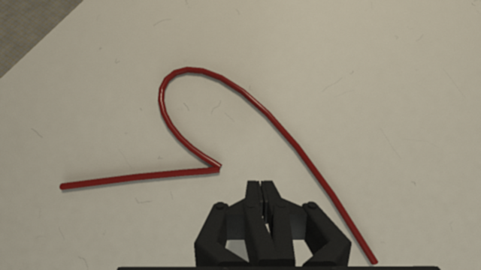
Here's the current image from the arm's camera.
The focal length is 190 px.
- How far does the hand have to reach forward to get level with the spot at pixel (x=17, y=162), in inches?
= 1.7
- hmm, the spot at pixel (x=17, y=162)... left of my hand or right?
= left
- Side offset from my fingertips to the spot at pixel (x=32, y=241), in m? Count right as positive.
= -0.180
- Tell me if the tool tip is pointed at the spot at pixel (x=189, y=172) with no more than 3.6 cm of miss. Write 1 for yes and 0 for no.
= 0
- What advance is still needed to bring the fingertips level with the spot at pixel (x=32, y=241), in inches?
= 0.6
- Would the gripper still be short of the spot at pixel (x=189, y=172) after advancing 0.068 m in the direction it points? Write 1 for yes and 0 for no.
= 0
